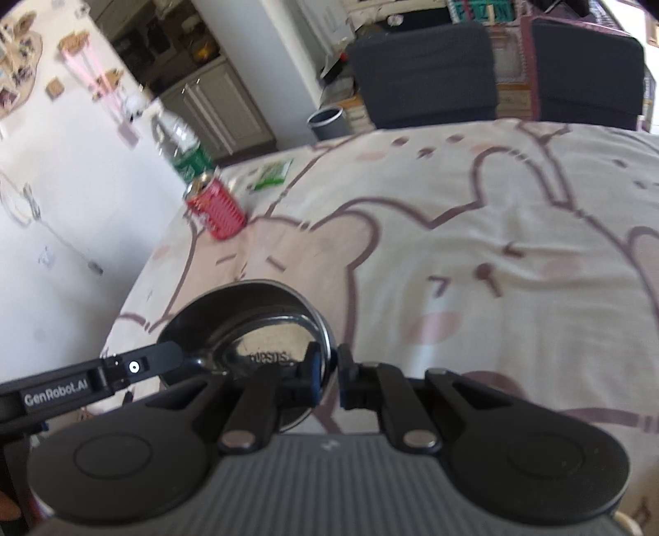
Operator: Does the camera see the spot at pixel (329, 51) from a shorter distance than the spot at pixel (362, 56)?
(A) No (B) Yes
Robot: A
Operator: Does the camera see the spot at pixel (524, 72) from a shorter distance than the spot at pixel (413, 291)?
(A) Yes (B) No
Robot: B
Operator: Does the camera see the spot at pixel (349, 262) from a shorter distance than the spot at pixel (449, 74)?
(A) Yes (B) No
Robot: A
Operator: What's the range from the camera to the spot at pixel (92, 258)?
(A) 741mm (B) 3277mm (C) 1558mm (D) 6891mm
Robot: A
